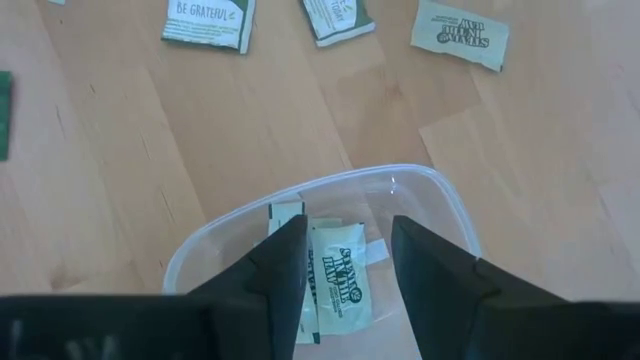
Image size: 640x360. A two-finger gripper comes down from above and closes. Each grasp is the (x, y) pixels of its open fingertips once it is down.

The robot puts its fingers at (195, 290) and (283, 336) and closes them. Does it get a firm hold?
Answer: No

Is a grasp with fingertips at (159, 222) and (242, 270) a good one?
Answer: Yes

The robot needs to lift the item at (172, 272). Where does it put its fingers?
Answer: [[176, 236], [222, 261]]

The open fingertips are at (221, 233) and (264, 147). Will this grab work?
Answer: No

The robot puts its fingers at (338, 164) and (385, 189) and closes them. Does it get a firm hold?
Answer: No

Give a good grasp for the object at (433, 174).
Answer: [[359, 202], [364, 150]]

